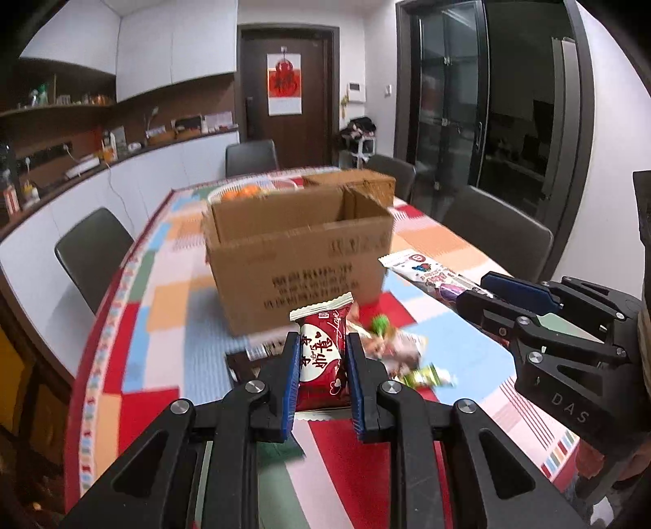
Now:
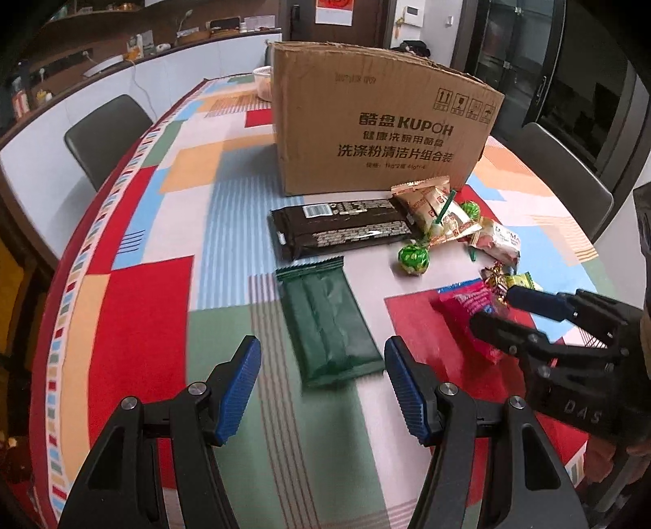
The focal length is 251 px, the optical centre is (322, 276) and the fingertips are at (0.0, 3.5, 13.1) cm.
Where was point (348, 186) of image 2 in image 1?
[277, 325]
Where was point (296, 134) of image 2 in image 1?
[230, 302]
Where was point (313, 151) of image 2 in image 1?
[245, 310]
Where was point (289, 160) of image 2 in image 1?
[231, 319]
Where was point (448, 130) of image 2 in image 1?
[348, 267]
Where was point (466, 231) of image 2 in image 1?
[370, 346]
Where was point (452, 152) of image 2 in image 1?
[357, 281]
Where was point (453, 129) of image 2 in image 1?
[352, 264]
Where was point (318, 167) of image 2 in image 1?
[252, 318]
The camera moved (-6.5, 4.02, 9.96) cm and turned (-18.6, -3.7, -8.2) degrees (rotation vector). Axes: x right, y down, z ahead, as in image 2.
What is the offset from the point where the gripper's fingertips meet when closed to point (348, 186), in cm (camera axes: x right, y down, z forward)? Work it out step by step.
In image 1: (277, 325)
Lens distortion: small
With the camera's turn undone = (277, 325) rotated by (18.6, 3.7, 8.2) degrees = (293, 237)
Shift in x = 293 − 348 = -55 px
Pixels from centre = 293 − 322 = -29 px
Depth = (focal length × move right − pixels from centre × move ahead) / shift = (251 × (-6.5) − (-29) × 9.96) / (-55) = (-1631.5 − (-288.84)) / (-55) = -1342.66 / (-55) = 24.4 cm
Right of the camera ≈ 2.7 cm
Down from the camera ≈ -9.2 cm
Offset = (right, down, depth) − fingertips = (2.7, -9.2, 24.4) − (0.0, 3.5, 13.1) = (2.7, -12.7, 11.3) cm
Between the fingers? no
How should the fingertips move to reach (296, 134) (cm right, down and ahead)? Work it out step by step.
In image 1: (230, 302)
Lens distortion: too large to triangulate
Estimated depth ≈ 18.3 cm
Right of the camera ≈ -2.2 cm
Down from the camera ≈ -11.8 cm
Offset = (right, down, depth) − fingertips = (-2.2, -11.8, 18.3) − (0.0, 3.5, 13.1) = (-2.2, -15.3, 5.2) cm
Between the fingers? no
